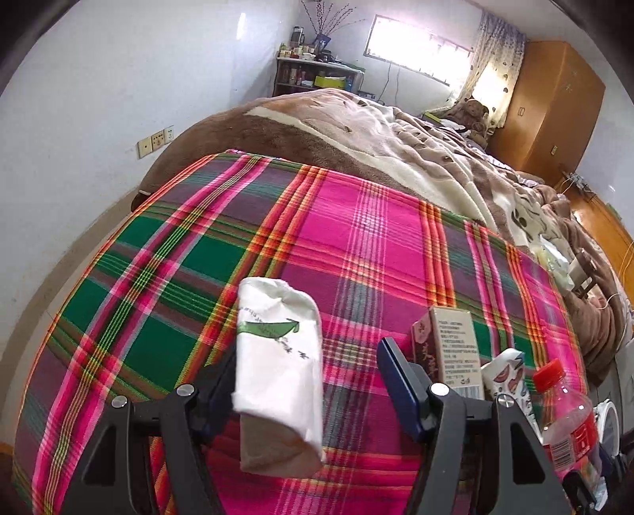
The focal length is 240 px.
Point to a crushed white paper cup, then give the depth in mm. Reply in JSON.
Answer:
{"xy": [277, 356], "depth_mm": 86}

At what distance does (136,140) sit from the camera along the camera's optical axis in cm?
72.3

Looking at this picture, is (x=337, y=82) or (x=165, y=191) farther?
(x=337, y=82)

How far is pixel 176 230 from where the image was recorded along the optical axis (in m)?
0.164

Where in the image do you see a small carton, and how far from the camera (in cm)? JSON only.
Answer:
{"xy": [455, 348], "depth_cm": 11.2}

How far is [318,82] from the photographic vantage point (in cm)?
155.8

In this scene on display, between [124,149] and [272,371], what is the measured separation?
3.777 ft

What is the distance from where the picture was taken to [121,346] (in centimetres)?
10.5

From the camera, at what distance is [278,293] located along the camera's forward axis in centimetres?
10.9

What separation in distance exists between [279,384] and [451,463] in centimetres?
6.0

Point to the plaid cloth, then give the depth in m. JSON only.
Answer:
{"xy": [357, 221], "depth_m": 0.211}

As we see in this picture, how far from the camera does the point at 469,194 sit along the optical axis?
472 millimetres

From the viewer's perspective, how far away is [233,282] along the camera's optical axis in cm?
14.9

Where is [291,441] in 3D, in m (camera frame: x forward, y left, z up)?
(0.069, 0.008, -0.055)

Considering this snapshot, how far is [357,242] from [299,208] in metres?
0.058

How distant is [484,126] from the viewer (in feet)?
4.920

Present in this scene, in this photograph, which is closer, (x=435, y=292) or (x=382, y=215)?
(x=435, y=292)

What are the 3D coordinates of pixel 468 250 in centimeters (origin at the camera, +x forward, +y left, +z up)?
(22.6, -16.7, 3.0)

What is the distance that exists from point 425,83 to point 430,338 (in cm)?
257.7

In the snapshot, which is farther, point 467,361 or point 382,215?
point 382,215
